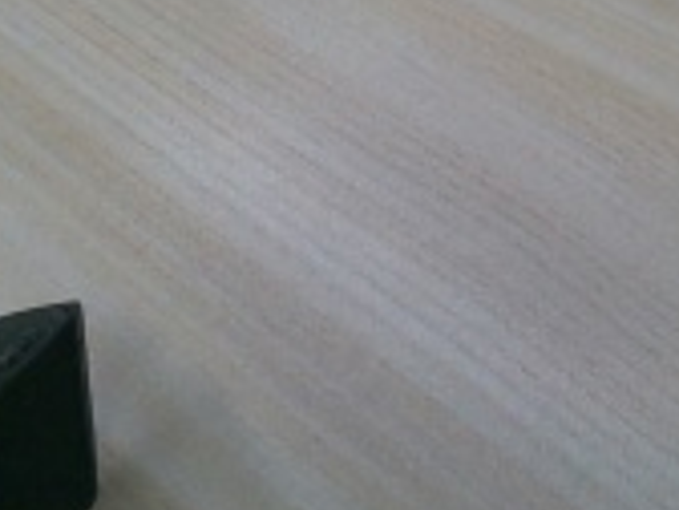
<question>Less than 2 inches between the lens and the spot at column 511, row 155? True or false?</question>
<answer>false</answer>
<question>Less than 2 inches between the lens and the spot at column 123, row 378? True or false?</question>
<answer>false</answer>
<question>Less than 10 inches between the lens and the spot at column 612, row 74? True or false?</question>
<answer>true</answer>
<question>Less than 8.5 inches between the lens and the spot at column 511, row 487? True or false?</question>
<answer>true</answer>
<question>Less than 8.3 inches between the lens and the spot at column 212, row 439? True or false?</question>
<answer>true</answer>
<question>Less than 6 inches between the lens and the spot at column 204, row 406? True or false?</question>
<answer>true</answer>
